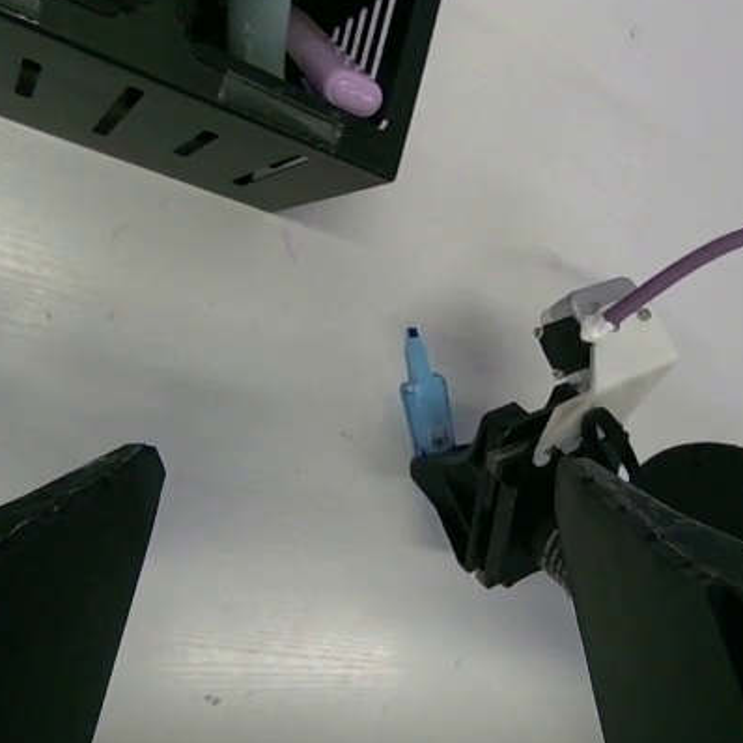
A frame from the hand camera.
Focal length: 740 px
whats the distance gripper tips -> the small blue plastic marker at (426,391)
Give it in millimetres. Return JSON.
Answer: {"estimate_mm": 282}
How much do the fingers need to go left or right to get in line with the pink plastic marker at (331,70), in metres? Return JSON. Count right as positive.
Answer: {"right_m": -0.014}
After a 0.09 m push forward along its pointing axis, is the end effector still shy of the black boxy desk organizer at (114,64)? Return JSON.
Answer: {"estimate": true}
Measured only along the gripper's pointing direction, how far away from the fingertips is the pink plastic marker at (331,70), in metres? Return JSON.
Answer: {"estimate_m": 0.173}
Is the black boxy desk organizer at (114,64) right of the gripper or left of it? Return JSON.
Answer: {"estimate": "left"}
